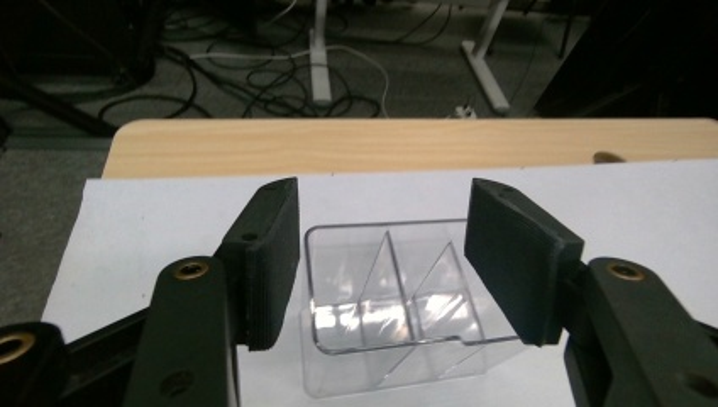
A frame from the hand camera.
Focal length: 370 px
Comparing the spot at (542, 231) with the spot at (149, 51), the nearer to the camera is the spot at (542, 231).
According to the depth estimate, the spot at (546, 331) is 8 cm from the camera.
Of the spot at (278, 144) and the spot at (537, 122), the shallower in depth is the spot at (278, 144).
